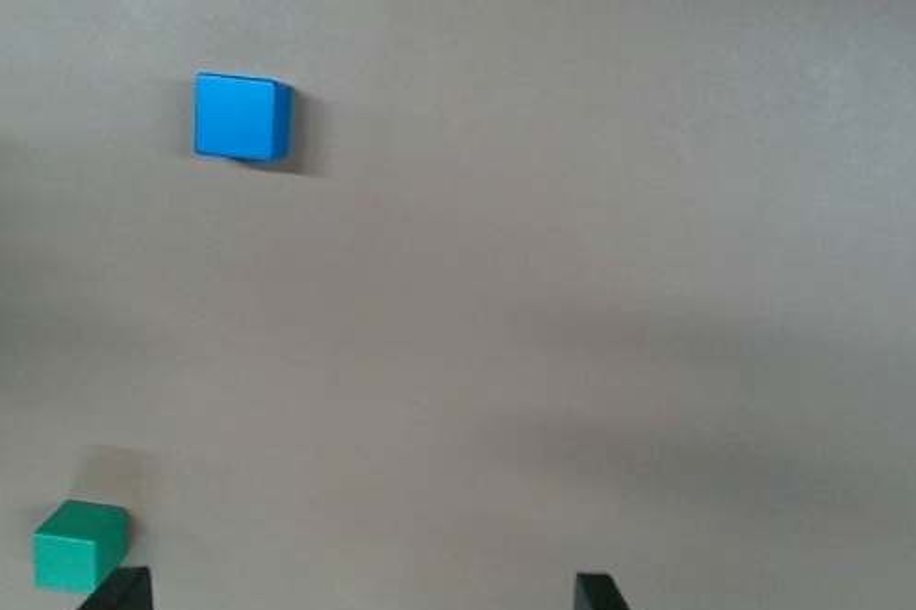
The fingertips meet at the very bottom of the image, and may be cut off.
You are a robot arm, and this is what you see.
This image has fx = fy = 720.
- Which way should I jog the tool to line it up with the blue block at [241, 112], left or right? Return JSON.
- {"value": "left"}
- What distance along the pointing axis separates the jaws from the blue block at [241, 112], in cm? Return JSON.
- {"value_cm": 29.7}
